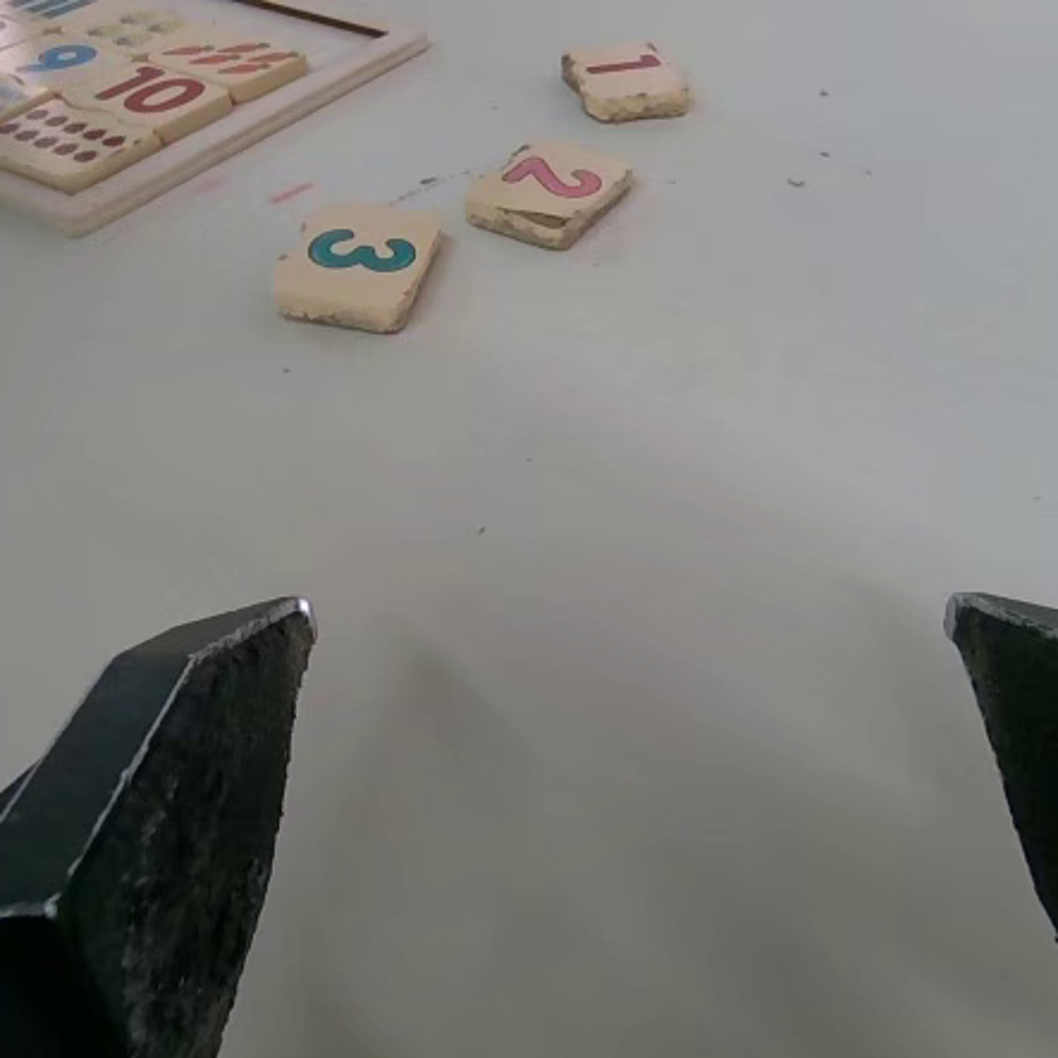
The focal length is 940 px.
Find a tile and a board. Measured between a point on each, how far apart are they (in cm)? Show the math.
Tile: at (359, 263), depth ≈ 18.1 cm
Board: at (380, 48), depth ≈ 25.7 cm
Gap across the image ≈ 8.6 cm
Depth gap = 25.7 - 18.1 = 7.6 cm
Total distance = √(gap across the image² + depth gap²) = √(8.6² + 7.6²) = 11.5 cm
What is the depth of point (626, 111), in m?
0.23
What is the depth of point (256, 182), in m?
0.21
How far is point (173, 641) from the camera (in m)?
0.08
